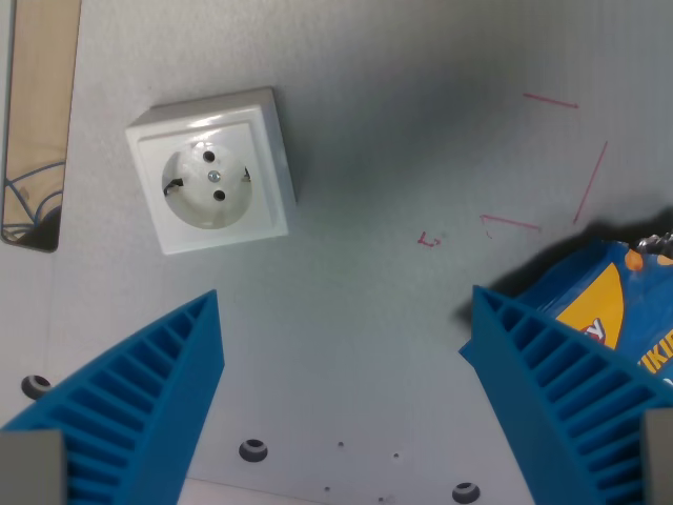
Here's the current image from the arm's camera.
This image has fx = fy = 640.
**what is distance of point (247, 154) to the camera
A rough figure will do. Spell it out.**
twenty-eight centimetres

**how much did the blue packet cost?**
can't tell from the photo

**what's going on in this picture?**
a gripper with blue ridged fingers is above a grey metal surface with a white power socket, a blue and yellow packet and some red pen marks on it.

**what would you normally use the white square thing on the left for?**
it's a power socket, used for plugging in electrical devices.

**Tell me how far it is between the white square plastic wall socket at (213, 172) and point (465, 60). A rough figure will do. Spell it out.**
thirteen centimetres

